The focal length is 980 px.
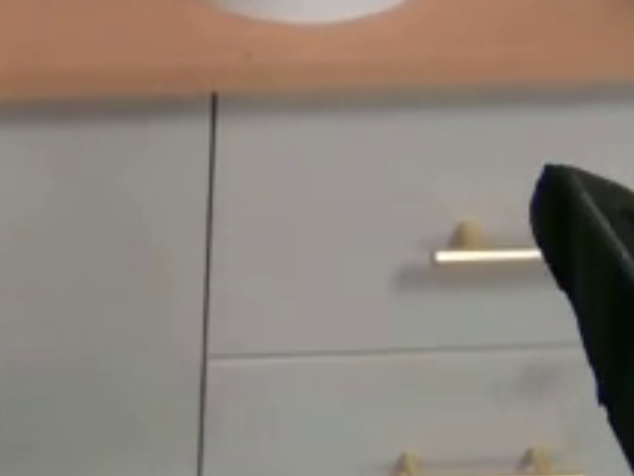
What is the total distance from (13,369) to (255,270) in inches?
6.22

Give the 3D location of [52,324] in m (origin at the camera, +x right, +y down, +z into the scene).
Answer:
(-0.149, 0.049, 0.538)

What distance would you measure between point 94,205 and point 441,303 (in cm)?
20.7

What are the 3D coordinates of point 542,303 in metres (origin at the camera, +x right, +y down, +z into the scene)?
(0.122, 0.037, 0.593)

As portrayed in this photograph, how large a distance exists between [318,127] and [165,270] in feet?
0.387

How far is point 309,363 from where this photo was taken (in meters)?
0.594

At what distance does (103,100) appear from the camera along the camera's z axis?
1.455 ft

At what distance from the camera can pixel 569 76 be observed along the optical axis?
0.466m

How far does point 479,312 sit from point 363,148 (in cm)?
14.6

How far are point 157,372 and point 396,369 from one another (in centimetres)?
14.2

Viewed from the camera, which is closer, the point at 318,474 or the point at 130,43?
the point at 130,43

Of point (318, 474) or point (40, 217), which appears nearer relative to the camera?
point (40, 217)

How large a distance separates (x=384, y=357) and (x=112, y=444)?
0.180 metres

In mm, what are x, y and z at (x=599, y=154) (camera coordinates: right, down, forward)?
(135, -42, 522)

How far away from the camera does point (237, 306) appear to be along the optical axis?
55.2 centimetres

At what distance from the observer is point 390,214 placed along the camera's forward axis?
523 mm

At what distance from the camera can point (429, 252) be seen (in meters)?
0.547

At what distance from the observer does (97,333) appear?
1.803 ft

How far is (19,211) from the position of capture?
0.479 metres

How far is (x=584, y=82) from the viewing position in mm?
469
